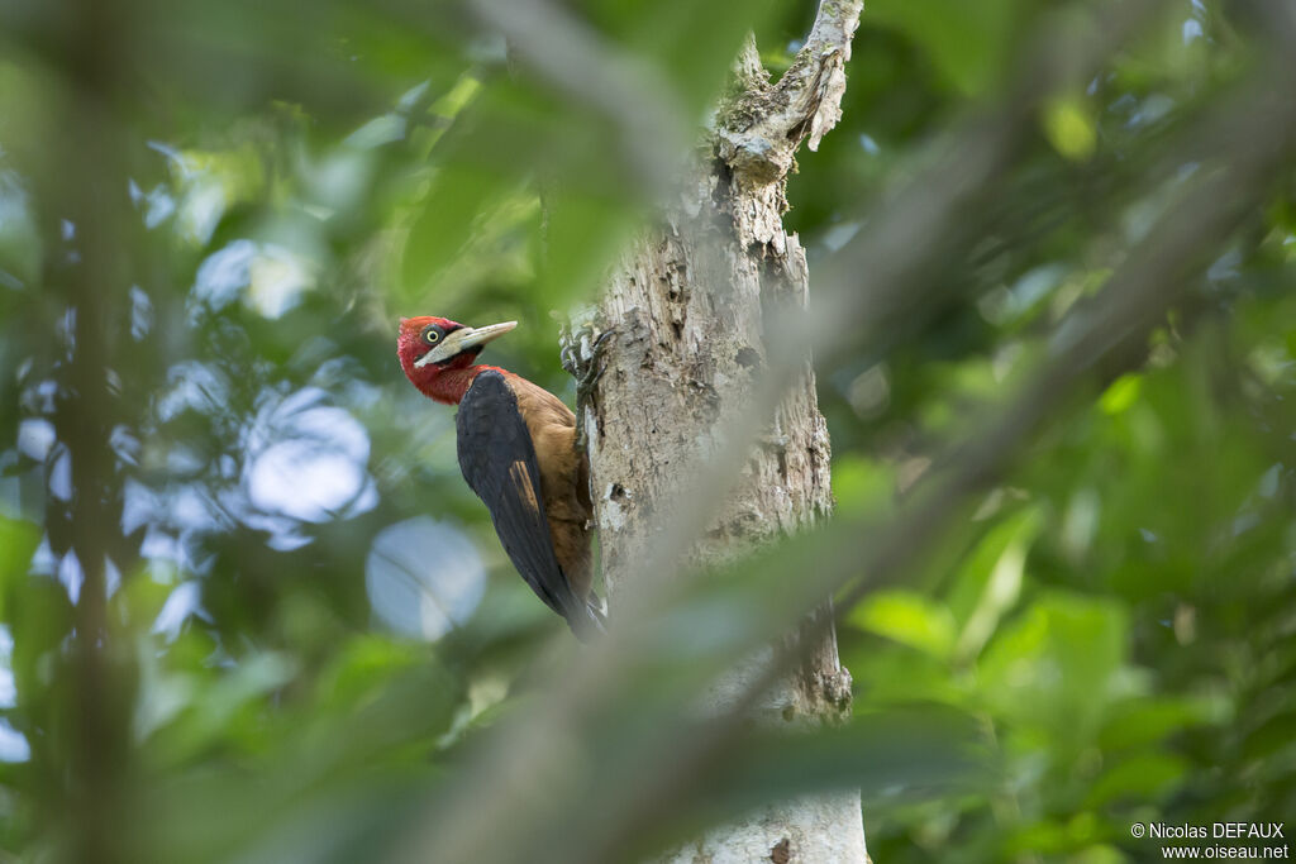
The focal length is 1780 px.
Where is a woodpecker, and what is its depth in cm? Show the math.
Position in the image: (514, 459)
Edge pixels: (433, 316), (601, 630)
Apparent size = sqrt((601 - 433)**2 + (630 - 316)**2) = 356 px
Physical size ~ 26.5 cm
Depth = focal length * physical size / apparent size = 1780 * 26.5 / 356 = 132.5 cm
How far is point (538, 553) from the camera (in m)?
1.286
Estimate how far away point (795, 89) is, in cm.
108.2
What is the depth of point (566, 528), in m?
1.320
